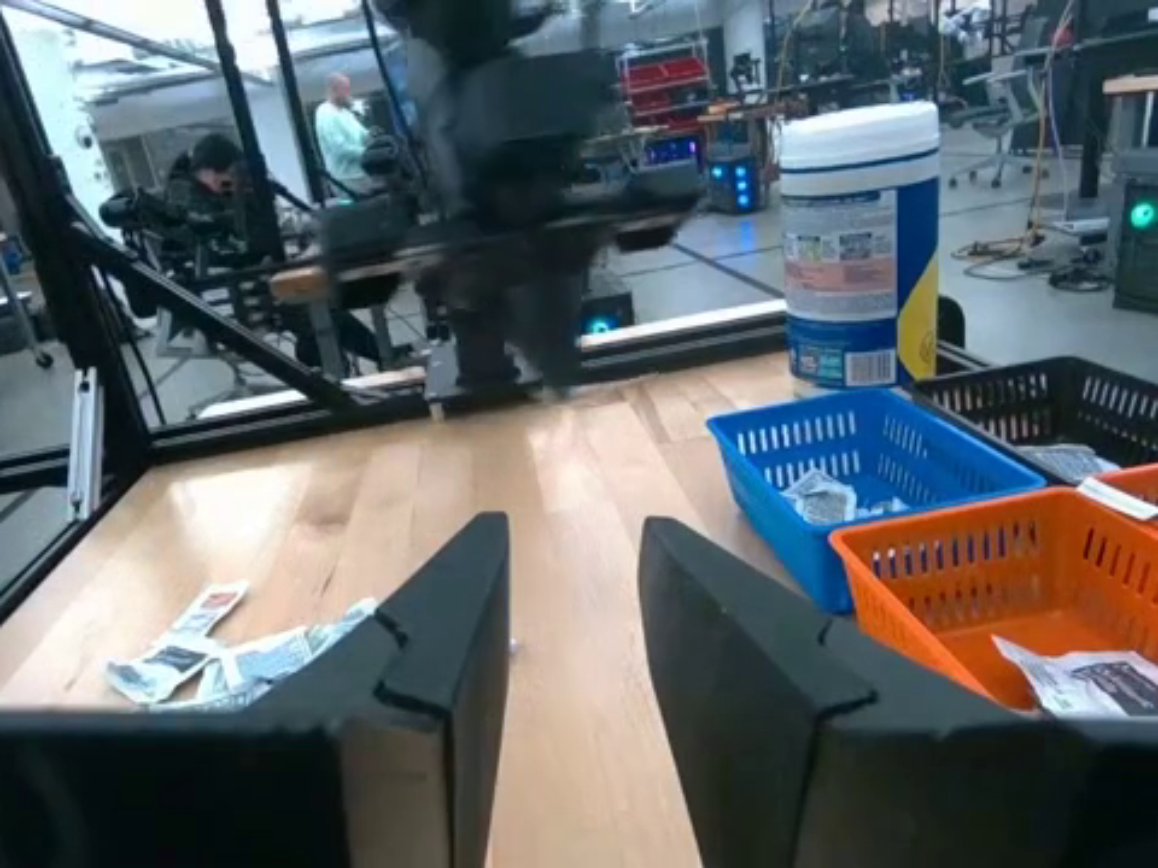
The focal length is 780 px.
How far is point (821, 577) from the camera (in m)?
0.372
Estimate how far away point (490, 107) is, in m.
0.317
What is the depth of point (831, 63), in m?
4.171
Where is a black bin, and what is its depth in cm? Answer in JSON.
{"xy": [1060, 399], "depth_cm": 50.0}
